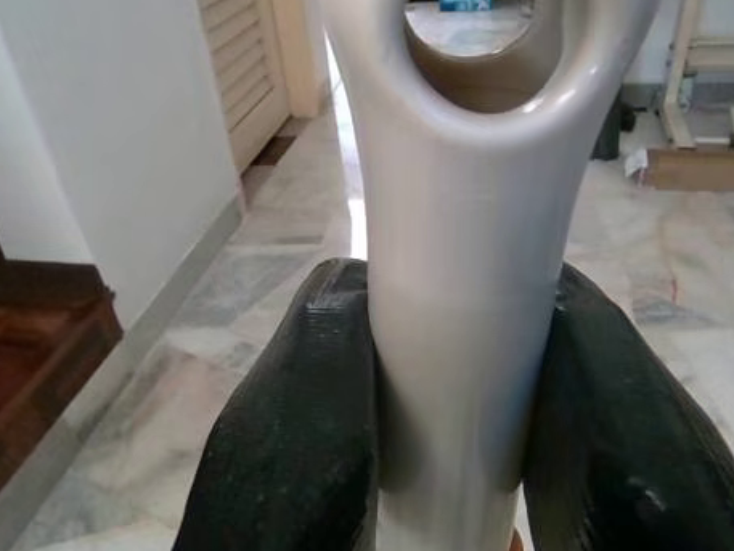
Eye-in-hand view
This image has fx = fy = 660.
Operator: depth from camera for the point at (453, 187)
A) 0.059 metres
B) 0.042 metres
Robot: A)
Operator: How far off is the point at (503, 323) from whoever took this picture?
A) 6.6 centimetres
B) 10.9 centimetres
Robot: A)
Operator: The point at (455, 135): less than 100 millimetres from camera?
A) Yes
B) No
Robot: A)
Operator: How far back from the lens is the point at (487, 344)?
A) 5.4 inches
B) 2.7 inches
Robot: B)
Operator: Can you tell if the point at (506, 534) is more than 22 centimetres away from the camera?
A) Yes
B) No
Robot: B)
